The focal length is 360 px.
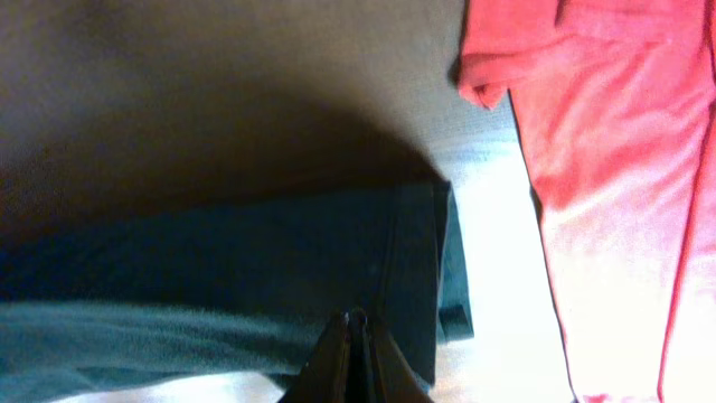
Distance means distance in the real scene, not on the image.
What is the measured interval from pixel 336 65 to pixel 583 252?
247 millimetres

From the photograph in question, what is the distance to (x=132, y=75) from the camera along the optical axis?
253 millimetres

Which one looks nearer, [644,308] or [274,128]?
[274,128]

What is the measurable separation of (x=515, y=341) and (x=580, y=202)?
0.15 m

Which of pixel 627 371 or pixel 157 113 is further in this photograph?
pixel 627 371

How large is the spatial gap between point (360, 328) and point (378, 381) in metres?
0.02

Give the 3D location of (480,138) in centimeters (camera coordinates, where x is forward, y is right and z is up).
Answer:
(26.1, 9.1, 4.5)

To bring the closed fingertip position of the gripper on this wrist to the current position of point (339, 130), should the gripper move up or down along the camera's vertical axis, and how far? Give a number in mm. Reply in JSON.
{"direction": "up", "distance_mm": 85}

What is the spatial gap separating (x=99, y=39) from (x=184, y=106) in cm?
6.7

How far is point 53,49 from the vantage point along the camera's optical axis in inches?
9.75

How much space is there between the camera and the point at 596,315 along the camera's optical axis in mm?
324

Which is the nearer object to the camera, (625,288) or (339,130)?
(339,130)

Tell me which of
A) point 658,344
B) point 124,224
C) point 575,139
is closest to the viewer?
point 575,139

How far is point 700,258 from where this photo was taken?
29.4cm

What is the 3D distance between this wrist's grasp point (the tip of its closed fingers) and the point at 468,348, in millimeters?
297

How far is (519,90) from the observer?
0.798ft

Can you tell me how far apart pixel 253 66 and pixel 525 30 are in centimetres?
17.7

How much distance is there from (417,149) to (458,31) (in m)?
0.08

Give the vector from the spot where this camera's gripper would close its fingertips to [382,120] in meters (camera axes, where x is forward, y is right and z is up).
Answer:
(0.164, 0.020, 0.092)

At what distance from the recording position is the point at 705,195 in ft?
0.89

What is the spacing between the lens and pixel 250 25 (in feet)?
0.77

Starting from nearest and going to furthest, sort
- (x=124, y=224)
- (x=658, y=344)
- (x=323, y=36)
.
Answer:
(x=323, y=36)
(x=124, y=224)
(x=658, y=344)

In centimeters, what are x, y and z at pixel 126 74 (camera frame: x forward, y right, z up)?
(25.2, -16.0, 8.8)

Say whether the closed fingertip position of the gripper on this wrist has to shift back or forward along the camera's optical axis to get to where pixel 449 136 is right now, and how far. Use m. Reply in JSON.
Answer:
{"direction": "forward", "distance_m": 0.167}

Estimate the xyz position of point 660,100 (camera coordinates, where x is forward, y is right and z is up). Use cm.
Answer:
(24.4, 20.8, 6.8)

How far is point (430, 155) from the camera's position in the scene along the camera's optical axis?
0.27m

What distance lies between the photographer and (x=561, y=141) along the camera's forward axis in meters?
0.26
